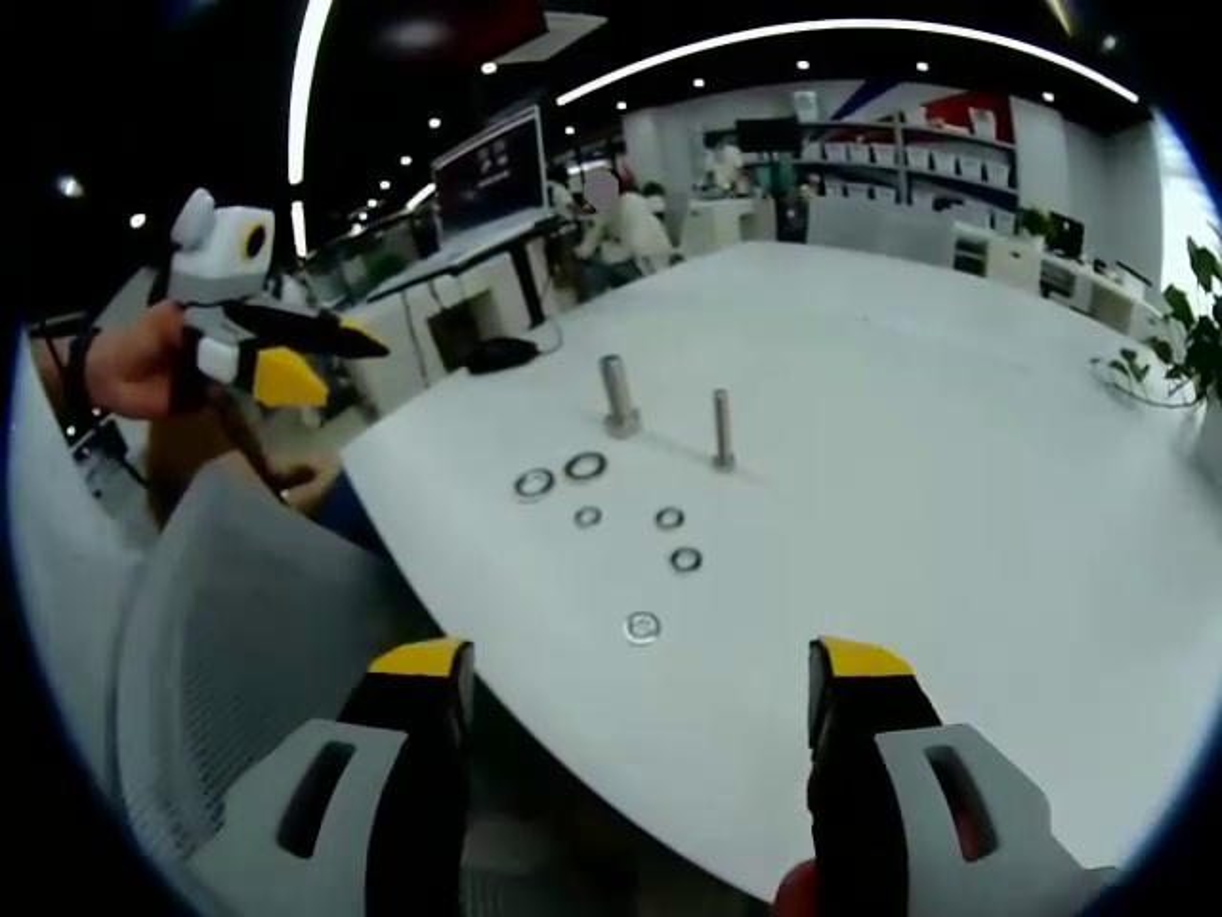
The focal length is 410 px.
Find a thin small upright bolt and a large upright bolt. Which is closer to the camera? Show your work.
Thin small upright bolt: pixel (722, 428), depth ≈ 27.5 cm
Large upright bolt: pixel (615, 396), depth ≈ 33.2 cm
Compare the depths: 27.5 < 33.2
Closer to the camera: thin small upright bolt
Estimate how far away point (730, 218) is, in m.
2.935
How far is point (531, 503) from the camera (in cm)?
30.4
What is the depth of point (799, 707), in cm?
15.1
